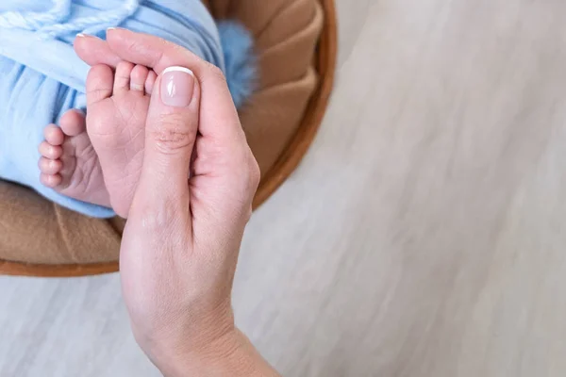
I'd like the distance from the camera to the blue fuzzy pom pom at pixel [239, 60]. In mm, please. Around 379 millimeters.
